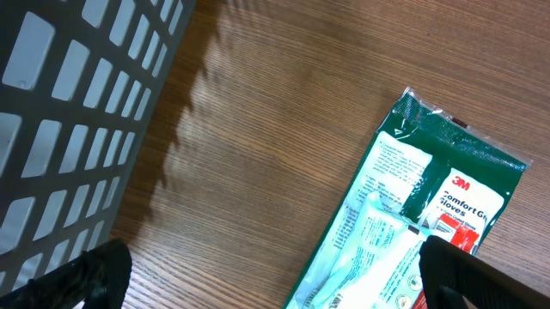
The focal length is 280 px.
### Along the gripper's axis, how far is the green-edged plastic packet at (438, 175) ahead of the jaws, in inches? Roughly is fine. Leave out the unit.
6

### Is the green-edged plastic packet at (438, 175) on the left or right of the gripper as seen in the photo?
right

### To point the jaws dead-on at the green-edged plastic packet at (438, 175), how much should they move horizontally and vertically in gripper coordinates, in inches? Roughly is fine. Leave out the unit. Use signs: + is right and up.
[6, -2]

